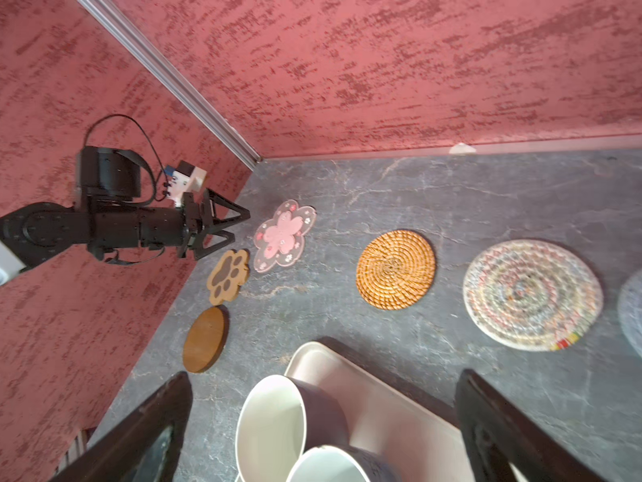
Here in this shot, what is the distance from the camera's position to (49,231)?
309 mm

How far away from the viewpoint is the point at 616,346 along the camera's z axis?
220mm

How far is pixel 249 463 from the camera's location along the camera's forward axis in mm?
263

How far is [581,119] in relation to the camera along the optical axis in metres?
0.304

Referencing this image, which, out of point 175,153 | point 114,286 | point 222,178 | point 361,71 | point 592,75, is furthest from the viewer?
point 222,178

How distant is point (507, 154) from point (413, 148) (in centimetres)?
14.5

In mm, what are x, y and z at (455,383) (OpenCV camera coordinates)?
(131, 130, 268)

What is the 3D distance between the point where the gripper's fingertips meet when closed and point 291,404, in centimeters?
26.0

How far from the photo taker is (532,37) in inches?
10.21

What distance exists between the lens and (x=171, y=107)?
639 mm

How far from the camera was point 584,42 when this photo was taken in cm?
24.5

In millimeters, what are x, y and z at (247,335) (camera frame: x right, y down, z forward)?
(-124, 147, 458)

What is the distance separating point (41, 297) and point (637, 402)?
846 millimetres

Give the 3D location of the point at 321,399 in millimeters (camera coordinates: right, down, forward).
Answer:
(0, 151, 280)

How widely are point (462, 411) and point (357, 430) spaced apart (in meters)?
0.244

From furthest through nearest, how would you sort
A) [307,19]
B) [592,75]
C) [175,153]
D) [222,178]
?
1. [222,178]
2. [175,153]
3. [307,19]
4. [592,75]

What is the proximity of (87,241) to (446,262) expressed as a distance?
44.0 cm

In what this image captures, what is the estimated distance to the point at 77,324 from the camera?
0.577 meters

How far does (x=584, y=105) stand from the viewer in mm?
291

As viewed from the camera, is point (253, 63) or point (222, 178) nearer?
point (253, 63)

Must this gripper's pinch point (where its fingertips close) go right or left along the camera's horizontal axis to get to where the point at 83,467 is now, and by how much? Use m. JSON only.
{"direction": "left", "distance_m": 0.050}

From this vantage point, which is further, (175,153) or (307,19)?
(175,153)

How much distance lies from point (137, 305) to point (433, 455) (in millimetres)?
679

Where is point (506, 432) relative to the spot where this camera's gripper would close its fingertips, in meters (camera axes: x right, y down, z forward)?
(0.049, -0.002, -0.025)

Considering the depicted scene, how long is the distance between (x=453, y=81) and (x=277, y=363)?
423 mm

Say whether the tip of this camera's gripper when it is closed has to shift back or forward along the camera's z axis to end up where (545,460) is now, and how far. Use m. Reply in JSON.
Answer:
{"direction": "back", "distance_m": 0.036}

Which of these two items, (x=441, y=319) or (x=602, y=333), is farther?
(x=441, y=319)
